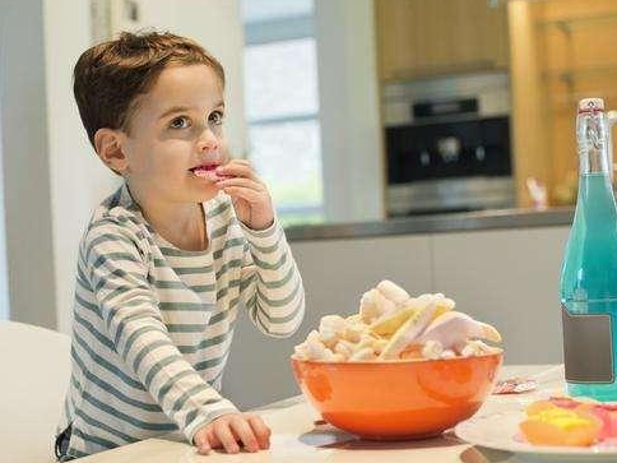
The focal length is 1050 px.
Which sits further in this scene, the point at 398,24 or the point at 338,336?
the point at 398,24

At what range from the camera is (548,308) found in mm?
2573

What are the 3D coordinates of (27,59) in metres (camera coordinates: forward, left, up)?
(3.03, 0.80, 0.49)

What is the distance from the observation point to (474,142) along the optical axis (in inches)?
222

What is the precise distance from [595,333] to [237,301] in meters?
0.59

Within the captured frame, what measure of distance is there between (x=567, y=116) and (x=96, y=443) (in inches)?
190

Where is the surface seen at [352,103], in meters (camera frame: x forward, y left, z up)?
(6.15, -0.26, 0.75)

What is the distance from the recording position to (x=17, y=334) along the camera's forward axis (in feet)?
4.43

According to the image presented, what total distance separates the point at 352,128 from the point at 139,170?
16.2 ft

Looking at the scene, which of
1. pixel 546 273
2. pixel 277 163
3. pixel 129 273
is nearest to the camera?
pixel 129 273

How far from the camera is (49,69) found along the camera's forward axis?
9.89ft

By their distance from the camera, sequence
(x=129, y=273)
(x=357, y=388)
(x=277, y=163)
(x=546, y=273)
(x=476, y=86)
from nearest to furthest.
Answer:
(x=357, y=388)
(x=129, y=273)
(x=546, y=273)
(x=476, y=86)
(x=277, y=163)

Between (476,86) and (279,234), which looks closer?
(279,234)

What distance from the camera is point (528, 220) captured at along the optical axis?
259 centimetres

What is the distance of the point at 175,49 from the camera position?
1.28 meters

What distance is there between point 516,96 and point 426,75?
1.76ft

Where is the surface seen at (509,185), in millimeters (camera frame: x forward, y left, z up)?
(5545, -1063, 243)

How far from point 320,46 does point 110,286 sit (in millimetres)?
5424

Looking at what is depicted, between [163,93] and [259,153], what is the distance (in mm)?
7920

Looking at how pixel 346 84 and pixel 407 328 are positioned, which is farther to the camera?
pixel 346 84

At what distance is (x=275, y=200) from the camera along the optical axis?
362 inches

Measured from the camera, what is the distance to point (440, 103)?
5.71 m

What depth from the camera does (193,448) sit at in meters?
0.92
